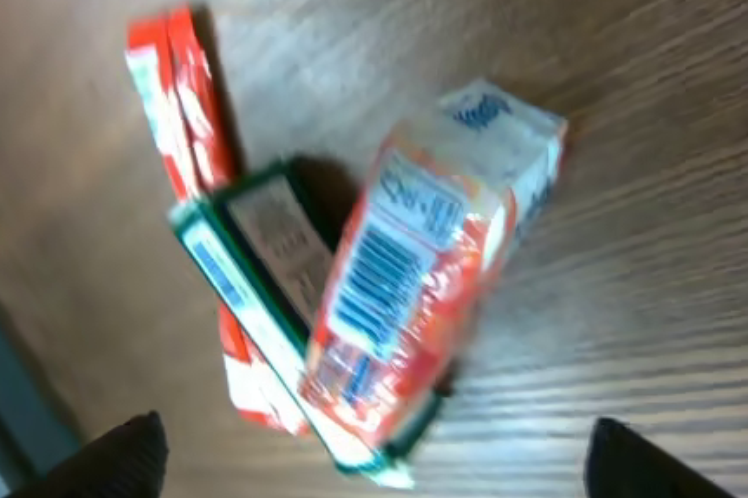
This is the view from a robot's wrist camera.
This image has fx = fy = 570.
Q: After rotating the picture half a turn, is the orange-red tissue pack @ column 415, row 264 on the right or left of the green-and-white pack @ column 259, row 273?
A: left
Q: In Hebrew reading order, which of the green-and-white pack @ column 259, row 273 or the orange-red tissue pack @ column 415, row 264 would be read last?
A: the green-and-white pack
